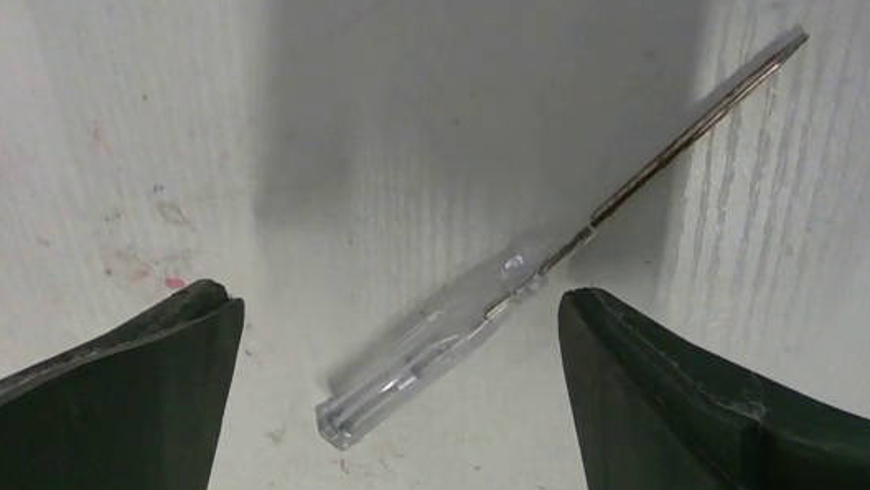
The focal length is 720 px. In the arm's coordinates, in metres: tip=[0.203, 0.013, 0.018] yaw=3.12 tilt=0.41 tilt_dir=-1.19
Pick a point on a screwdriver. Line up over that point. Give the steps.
Screwdriver: at (439, 335)
Going straight down, the gripper lands at: (408, 256)
Offset right in the image ≈ 0.007 m
Offset up in the image ≈ -0.021 m
Image right, in the arm's axes = (cos(yaw), sin(yaw)) = (cos(3.12), sin(3.12)) = (-1.000, 0.022)
Image up, in the arm's axes = (-sin(yaw), cos(yaw)) = (-0.022, -1.000)
Move = offset right · image right + offset up · image up = 0.007 · (-1.000, 0.022) + (-0.021) · (-0.022, -1.000) = (-0.007, 0.021) m
New position = tip + move = (0.203, 0.013) + (-0.007, 0.021) = (0.196, 0.034) m
Length of the move = √((-0.007)² + 0.021²) = 0.022 m
Lined up before moving (within 0.02 m)? 0.022 ≥ 0.02, so no
